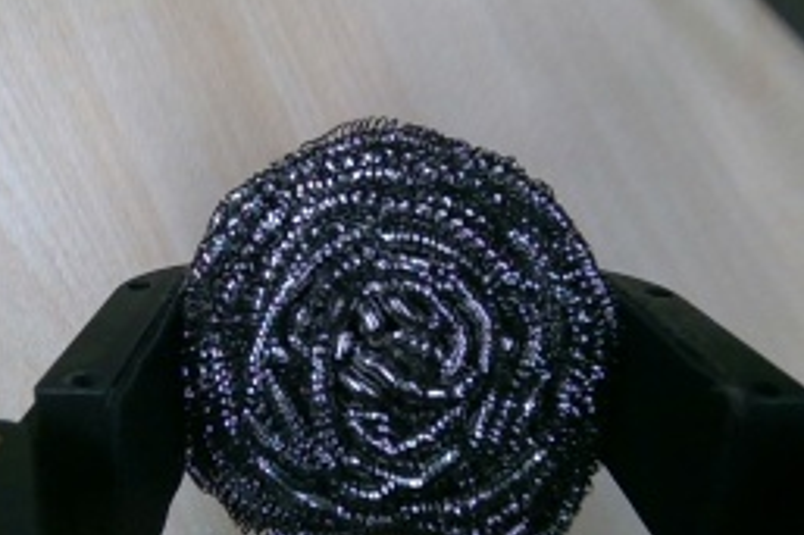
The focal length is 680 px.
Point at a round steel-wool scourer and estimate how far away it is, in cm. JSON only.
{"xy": [402, 320], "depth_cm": 7.9}
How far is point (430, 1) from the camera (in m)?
0.144
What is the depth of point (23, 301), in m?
0.140
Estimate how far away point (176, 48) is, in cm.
14.3
